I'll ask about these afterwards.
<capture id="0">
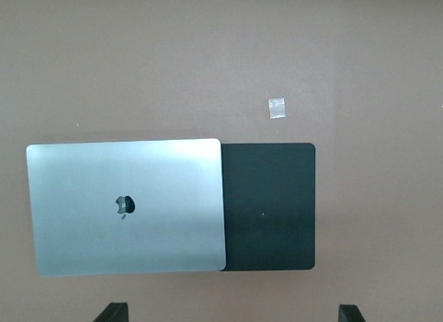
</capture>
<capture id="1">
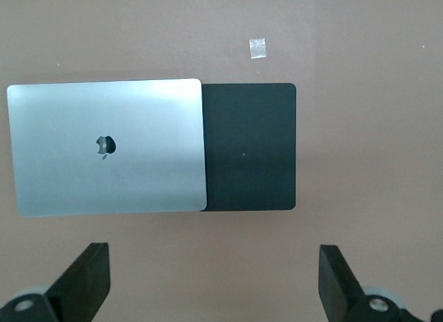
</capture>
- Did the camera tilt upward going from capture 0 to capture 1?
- No
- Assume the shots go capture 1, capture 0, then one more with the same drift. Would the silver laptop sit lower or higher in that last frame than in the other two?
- Lower
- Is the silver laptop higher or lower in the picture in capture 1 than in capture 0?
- Higher
